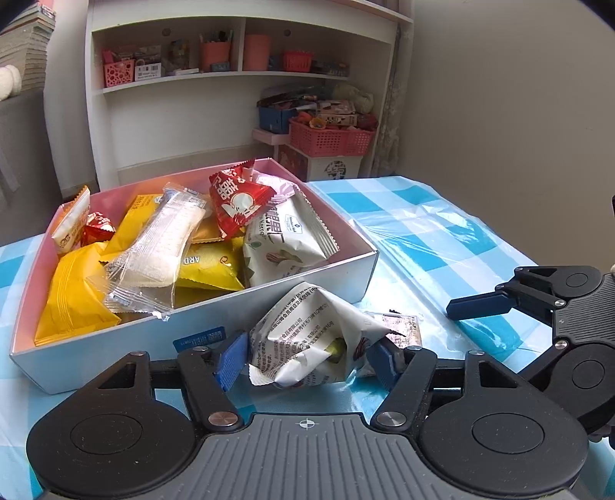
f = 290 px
the spot at (217, 309) depth estimate = 5.8 inches.
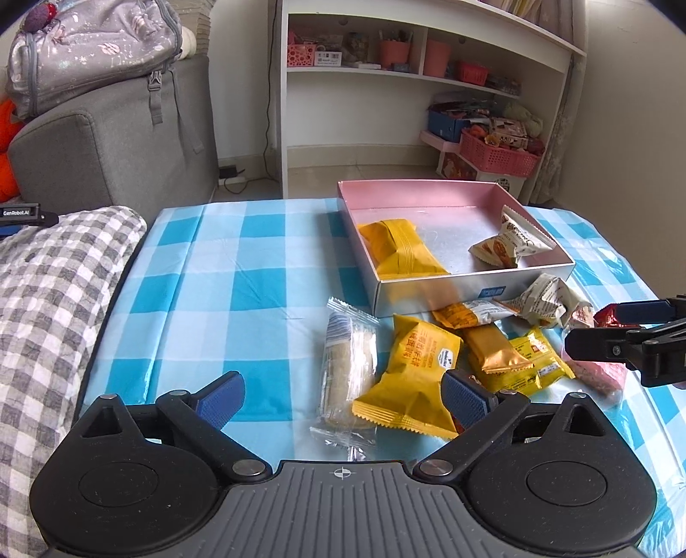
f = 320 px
the spot at (376, 250) depth estimate = 12.9 inches.
